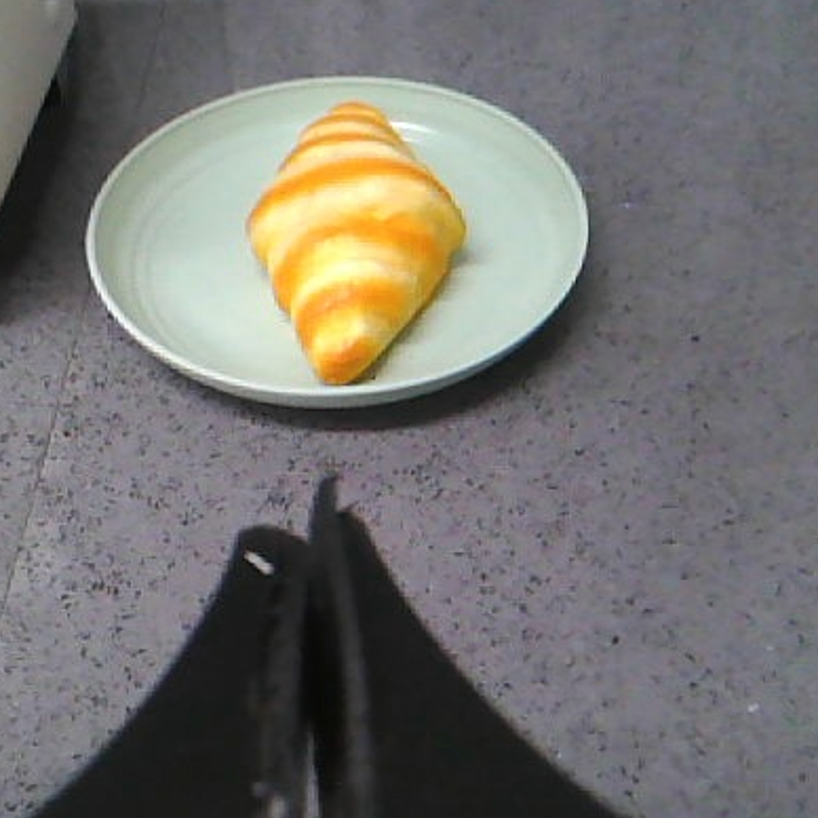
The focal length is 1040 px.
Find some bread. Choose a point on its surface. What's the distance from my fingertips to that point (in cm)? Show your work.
Where the fingertips would meet: at (311, 603), depth ≈ 11.7 cm
Bread: at (355, 226), depth ≈ 37.6 cm
Ahead = object depth - fingertip depth = 37.6 - 11.7 = 25.9 cm
Right of the fingertips ≈ 2.3 cm
Down from the fingertips ≈ -6.5 cm
Total distance = √(ahead² + right² + down²) = √(25.9² + 2.3² + (-6.5)²) = 26.8 cm
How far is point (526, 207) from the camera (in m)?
0.428
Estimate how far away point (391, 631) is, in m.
0.088
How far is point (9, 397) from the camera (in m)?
0.389
